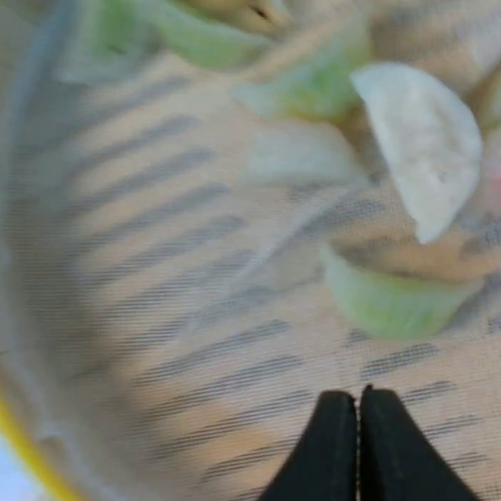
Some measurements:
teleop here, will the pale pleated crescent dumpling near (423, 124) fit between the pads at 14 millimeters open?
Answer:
No.
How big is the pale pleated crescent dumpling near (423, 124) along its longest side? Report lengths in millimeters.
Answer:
Around 54 millimeters.
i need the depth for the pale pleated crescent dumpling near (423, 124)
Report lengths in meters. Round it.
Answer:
Around 0.22 meters.
